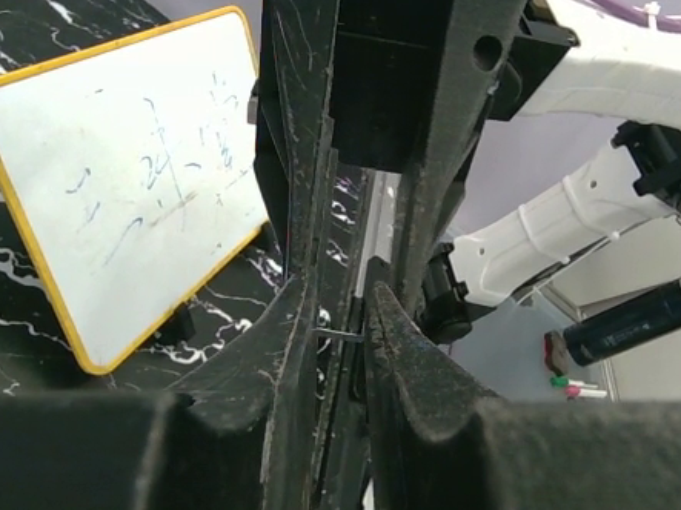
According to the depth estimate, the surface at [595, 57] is 30.8 cm from the camera.
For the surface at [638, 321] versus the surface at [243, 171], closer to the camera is the surface at [243, 171].
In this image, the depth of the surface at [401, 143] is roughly 20.8 cm.
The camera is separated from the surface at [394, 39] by 18.1 cm.
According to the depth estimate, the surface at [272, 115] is 17.6 cm from the camera.
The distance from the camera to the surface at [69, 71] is 38.9 cm.
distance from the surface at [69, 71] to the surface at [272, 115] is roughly 27.6 cm
